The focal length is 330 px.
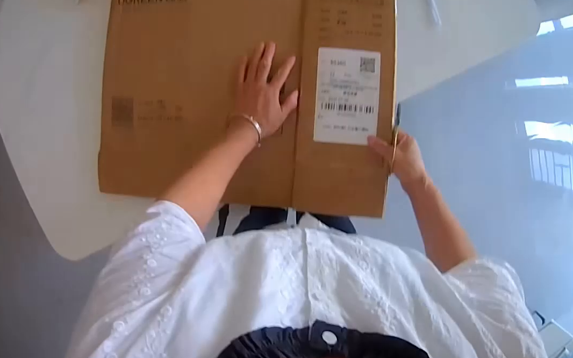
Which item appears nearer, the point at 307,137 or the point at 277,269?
the point at 277,269

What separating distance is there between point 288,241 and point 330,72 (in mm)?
313

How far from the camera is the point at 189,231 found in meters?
0.31

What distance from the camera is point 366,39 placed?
49.0cm

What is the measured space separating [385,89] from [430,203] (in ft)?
0.63

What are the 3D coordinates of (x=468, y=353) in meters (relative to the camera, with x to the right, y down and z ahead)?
(0.129, 0.123, 0.181)

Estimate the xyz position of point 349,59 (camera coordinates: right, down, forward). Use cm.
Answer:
(10.2, -18.9, 49.7)

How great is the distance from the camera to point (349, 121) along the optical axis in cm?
51.7

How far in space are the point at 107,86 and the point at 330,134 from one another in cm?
40.8

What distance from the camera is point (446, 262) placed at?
393 millimetres

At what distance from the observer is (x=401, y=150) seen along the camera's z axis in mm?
476

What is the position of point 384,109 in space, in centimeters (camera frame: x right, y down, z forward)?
(15.8, -11.1, 50.6)

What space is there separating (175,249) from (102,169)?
0.38 metres

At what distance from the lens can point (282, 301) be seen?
22.5cm

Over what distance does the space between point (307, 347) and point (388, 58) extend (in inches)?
17.73

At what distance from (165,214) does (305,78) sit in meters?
0.32

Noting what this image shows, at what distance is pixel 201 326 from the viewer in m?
0.19

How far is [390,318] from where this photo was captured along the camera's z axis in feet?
0.71

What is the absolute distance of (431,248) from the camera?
43.0 centimetres
